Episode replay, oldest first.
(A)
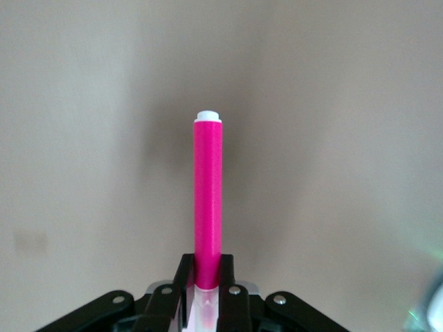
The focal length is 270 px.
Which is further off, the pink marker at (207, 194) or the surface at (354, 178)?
The surface at (354, 178)
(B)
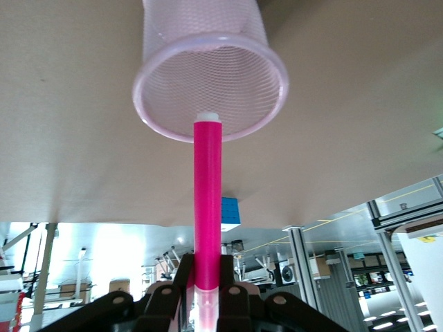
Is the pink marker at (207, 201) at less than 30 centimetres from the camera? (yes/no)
Yes
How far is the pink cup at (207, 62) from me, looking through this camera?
19.4 centimetres
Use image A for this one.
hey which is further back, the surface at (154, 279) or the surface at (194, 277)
The surface at (154, 279)
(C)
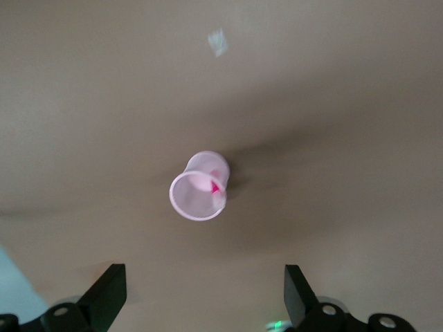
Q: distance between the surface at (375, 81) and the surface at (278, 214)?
28.3 centimetres
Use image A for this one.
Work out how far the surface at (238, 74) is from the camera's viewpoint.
27.6 centimetres
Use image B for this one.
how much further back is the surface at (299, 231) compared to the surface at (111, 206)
48.8 centimetres
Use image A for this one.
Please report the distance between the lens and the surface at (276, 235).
34.1 centimetres
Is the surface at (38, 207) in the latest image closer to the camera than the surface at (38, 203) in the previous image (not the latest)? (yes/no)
No
